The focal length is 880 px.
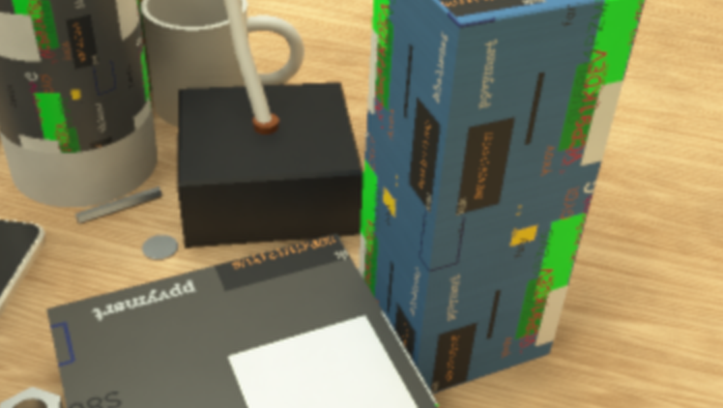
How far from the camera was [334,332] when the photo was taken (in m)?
0.418

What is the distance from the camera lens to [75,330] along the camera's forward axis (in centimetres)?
41.3

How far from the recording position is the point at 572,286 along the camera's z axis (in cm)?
48.9

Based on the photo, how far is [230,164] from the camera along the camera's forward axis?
48.1 centimetres

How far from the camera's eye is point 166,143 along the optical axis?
0.574 meters

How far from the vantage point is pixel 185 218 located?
48.3 cm

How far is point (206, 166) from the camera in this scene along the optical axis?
18.84 inches
